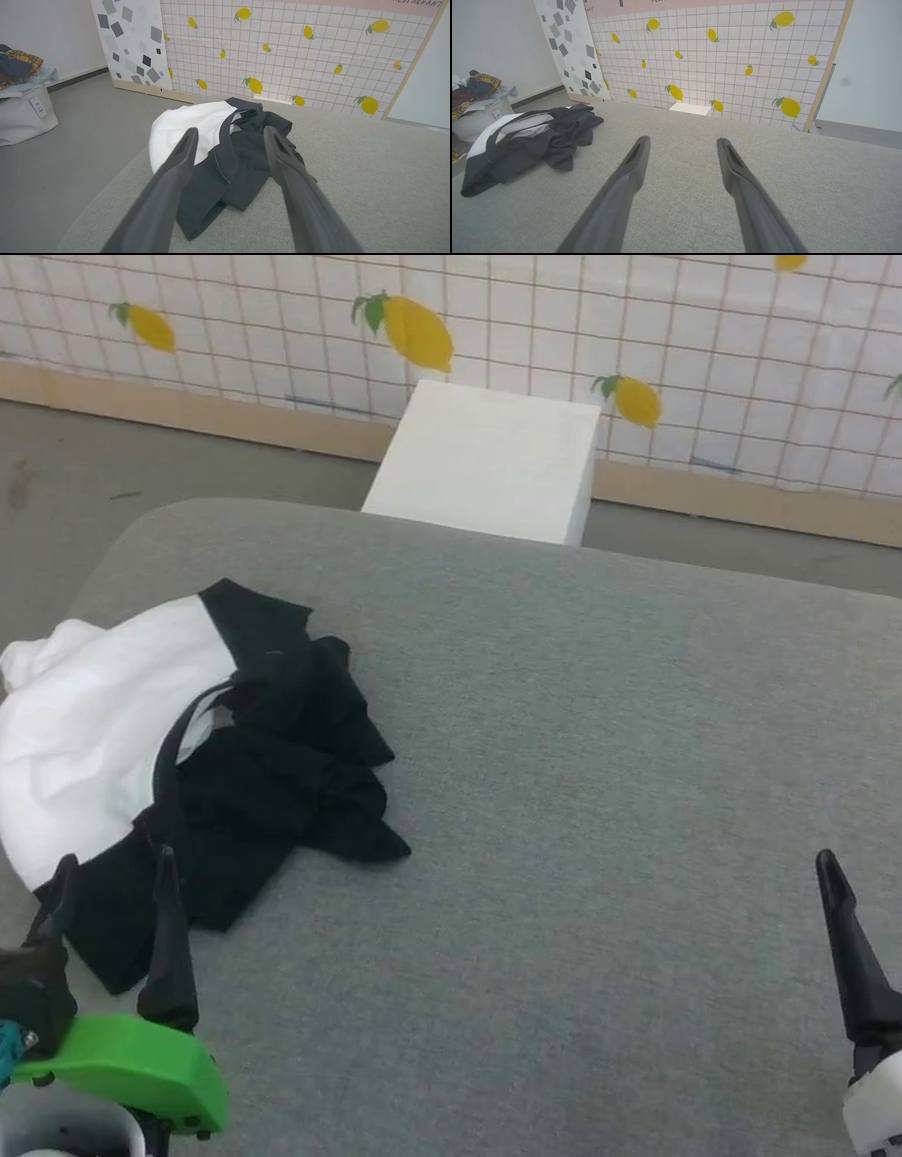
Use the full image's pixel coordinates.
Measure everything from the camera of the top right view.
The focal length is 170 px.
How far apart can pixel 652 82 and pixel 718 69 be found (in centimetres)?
41.5

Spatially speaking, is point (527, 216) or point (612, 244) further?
point (527, 216)

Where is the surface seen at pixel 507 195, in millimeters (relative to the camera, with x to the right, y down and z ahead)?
(-263, 108, 258)

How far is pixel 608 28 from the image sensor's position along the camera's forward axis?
1010 mm

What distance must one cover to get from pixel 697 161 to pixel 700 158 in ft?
0.04

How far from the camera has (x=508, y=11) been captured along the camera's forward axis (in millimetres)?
1359

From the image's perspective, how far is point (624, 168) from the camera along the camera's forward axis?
0.08m

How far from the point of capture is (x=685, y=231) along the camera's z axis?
0.637 ft

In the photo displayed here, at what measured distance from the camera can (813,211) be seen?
19.9cm

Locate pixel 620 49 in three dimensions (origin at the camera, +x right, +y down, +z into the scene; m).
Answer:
(-0.341, -0.469, 1.053)

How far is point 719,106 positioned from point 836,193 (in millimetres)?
749

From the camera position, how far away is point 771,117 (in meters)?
0.84

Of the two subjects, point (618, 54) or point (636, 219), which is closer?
point (636, 219)

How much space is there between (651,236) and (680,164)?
114 millimetres

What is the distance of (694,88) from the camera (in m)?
0.95

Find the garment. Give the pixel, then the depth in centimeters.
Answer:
(522,140), 30.7 centimeters

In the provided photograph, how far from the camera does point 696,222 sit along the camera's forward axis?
201mm

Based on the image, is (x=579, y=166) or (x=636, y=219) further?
(x=579, y=166)
